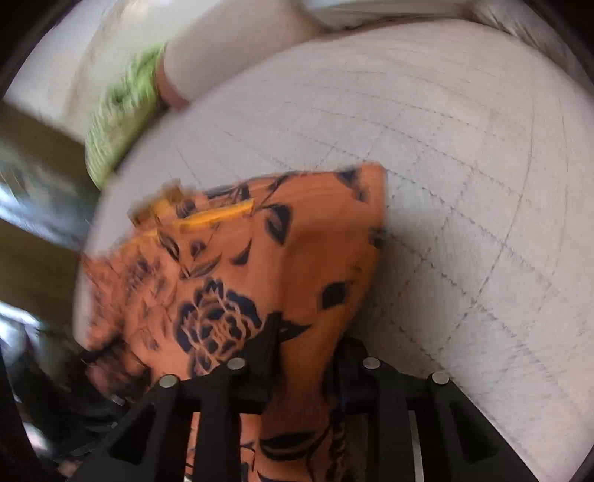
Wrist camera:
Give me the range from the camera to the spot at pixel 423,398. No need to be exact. Measured from the camera, the spot at pixel 423,398 is 6 cm away.
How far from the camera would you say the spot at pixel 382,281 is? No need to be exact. The camera's distance to the spot at pixel 382,281 comes out to 11 cm.
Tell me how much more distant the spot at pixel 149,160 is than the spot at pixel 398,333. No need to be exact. The offset in depth of the spot at pixel 149,160 relative to the spot at pixel 398,333 is 33 cm.
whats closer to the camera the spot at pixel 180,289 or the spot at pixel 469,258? Between the spot at pixel 180,289 and the spot at pixel 469,258, the lens is nearest to the spot at pixel 469,258.
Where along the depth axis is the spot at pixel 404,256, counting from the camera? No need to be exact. From the look of it, the spot at pixel 404,256 is 11 cm from the camera.
